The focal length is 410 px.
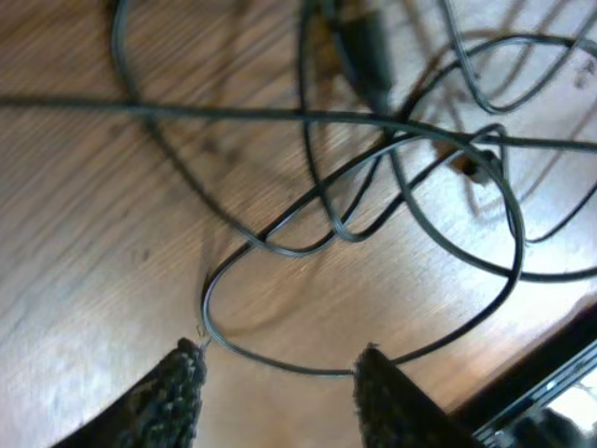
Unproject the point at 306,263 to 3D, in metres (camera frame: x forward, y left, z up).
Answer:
(0.194, -0.004, -0.019)

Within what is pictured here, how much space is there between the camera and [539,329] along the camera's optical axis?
33.6cm

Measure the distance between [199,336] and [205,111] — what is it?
0.107 metres

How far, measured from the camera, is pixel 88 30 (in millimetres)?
114

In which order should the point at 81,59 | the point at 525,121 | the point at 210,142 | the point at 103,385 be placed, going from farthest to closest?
the point at 525,121
the point at 103,385
the point at 210,142
the point at 81,59

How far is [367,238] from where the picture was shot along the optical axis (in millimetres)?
202

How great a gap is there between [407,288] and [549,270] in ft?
0.427

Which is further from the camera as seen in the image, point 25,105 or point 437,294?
point 437,294

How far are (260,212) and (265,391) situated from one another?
0.395ft

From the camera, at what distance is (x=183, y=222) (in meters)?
0.157

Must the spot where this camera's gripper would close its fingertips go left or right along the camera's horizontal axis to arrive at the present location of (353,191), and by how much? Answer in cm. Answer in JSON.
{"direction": "right", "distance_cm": 2.9}

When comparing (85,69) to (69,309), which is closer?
(85,69)

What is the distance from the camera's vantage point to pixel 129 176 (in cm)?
13.9

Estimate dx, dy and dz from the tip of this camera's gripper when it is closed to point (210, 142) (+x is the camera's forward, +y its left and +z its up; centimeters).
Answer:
(5.0, 2.8, 6.3)

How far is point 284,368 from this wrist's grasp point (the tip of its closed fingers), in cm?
14.2

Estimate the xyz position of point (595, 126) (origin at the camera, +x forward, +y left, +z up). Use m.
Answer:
(0.230, -0.167, 0.055)

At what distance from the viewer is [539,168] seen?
0.751 ft

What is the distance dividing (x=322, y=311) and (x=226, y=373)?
0.060m

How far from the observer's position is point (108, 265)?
15.3 cm

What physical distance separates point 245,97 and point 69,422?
0.557ft

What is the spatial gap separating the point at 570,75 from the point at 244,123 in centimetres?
16.7

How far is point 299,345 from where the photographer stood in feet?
0.733

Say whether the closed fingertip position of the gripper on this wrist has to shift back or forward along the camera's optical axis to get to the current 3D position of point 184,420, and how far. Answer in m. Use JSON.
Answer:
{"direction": "back", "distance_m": 0.019}

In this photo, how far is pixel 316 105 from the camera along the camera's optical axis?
154 mm

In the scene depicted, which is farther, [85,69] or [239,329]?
[239,329]

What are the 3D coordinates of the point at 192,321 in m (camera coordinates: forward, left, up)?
(0.184, 0.049, -0.045)

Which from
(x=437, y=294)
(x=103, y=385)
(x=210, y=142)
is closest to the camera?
(x=210, y=142)
